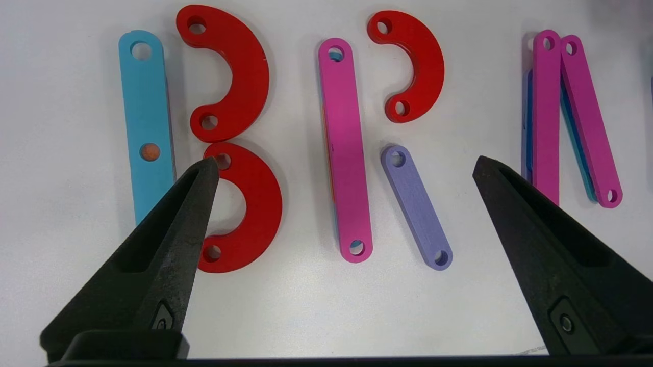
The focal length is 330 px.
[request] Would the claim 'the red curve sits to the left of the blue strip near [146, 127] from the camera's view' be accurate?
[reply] No
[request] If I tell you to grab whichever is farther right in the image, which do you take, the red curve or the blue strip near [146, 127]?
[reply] The red curve
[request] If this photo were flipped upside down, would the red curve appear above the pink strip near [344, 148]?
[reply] No
